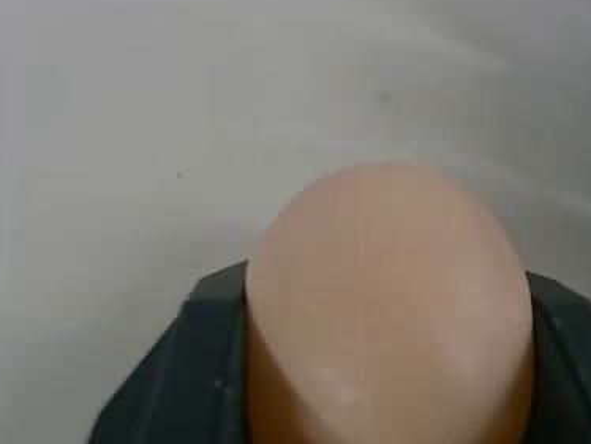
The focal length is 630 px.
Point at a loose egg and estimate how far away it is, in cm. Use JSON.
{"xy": [389, 345], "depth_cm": 6.9}
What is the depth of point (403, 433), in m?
0.067
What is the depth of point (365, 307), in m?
0.071
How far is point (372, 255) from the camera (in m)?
0.074
